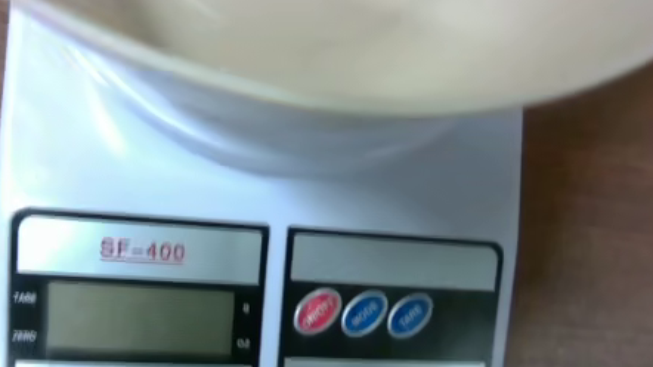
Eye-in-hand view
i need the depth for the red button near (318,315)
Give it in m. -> 0.143 m
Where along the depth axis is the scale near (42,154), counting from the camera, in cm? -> 12.8 cm
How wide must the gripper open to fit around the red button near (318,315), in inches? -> 0.4 in
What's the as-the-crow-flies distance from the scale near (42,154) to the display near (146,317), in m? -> 0.052 m
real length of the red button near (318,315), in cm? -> 1.6 cm
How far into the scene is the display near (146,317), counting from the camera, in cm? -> 13.4 cm
